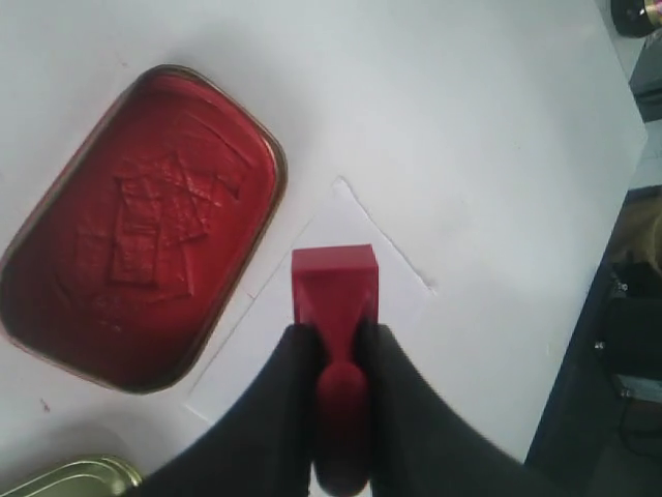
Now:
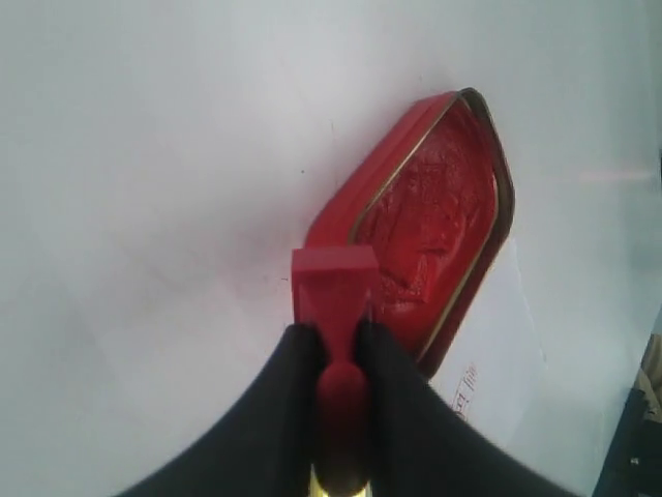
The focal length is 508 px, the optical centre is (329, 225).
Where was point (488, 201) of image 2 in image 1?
[264, 163]
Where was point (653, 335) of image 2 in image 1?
[626, 204]
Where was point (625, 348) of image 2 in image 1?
[576, 232]
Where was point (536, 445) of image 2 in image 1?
[437, 370]
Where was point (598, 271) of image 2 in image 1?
[506, 167]
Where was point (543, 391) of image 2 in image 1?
[437, 316]
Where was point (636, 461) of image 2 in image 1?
[601, 345]
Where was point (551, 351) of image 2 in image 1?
[441, 273]
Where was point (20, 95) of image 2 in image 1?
out of view
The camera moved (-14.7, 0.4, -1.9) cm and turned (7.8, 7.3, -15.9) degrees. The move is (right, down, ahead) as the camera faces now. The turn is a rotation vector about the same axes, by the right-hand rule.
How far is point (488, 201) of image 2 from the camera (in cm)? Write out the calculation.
In image 1: (264, 163)
Lens distortion: small
Corrected for the turn = (264, 163) rotated by (-7.8, -7.3, 15.9) degrees = (209, 206)
Shift in x = 209 - 488 = -279 px
Pixels from centre = 209 - 329 = -120 px
Depth = (focal length × move right - pixels from centre × move ahead) / shift = (508 × (-14.7) - (-120) × (-1.9)) / (-279) = (-7467.6 - 228) / (-279) = -7695.6 / (-279) = 27.6 cm
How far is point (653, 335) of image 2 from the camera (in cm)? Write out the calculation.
In image 1: (626, 204)
Lens distortion: small
Corrected for the turn = (626, 204) rotated by (-7.8, -7.3, 15.9) degrees = (534, 341)
Shift in x = 534 - 653 = -119 px
Pixels from centre = 534 - 329 = 205 px
Depth = (focal length × move right - pixels from centre × move ahead) / shift = (508 × (-14.7) - 205 × (-1.9)) / (-119) = (-7467.6 - (-389.5)) / (-119) = -7078.1 / (-119) = 59.5 cm
